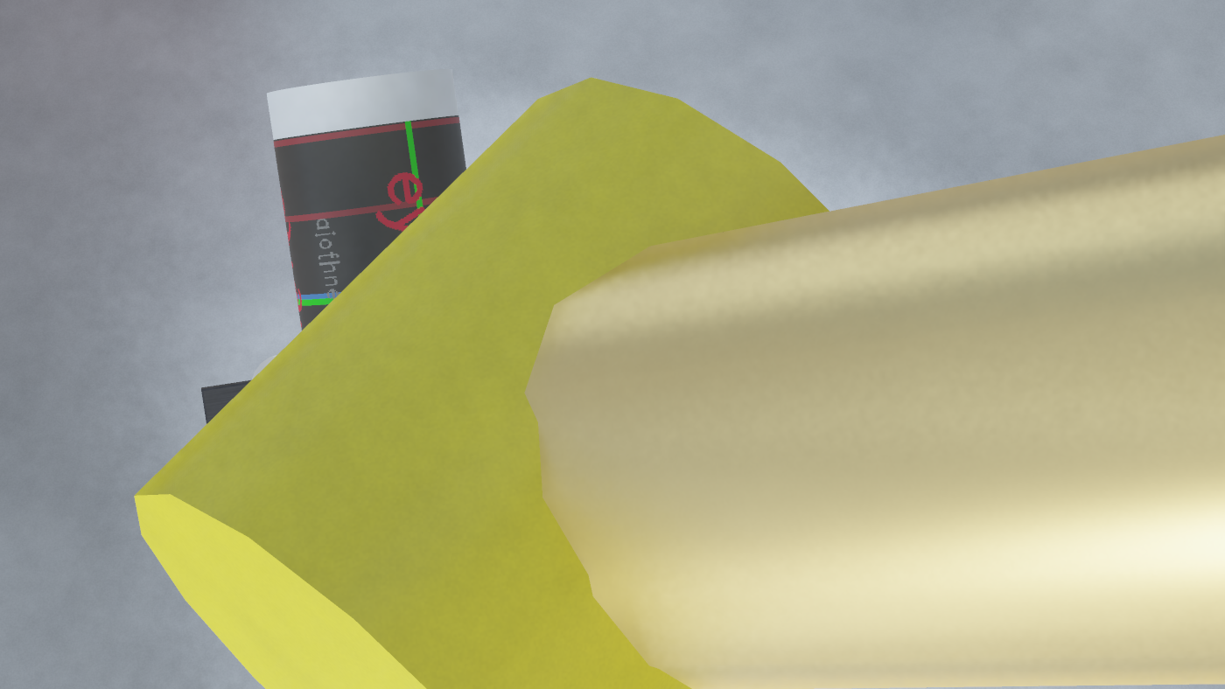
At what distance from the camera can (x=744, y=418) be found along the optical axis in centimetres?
32.5

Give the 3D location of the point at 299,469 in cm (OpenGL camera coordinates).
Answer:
(-5.2, -2.1, -35.2)

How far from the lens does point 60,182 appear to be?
100.9 cm

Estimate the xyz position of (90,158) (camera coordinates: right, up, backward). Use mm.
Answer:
(-249, 89, -1016)

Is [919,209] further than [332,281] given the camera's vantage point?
No

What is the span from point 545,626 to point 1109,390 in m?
0.107

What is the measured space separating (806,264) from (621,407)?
38 millimetres

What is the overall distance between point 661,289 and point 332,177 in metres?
0.329

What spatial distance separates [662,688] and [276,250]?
2.127 feet

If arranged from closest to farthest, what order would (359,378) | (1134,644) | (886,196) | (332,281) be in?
(1134,644), (359,378), (332,281), (886,196)

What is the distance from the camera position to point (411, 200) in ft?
2.179

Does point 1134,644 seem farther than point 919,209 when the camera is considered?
No

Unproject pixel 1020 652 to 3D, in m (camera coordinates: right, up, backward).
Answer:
(0.060, -0.045, -0.311)

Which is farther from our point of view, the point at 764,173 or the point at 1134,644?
the point at 764,173

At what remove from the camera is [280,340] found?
0.958 m

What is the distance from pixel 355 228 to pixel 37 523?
0.323 meters

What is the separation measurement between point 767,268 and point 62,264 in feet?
2.320

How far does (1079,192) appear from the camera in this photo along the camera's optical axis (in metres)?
0.305

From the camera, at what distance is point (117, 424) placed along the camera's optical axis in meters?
0.939

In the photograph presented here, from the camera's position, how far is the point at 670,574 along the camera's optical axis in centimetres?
33.9

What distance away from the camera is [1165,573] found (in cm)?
28.4

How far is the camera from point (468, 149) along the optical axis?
1010mm

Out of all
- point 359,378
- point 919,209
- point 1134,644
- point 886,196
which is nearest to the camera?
point 1134,644
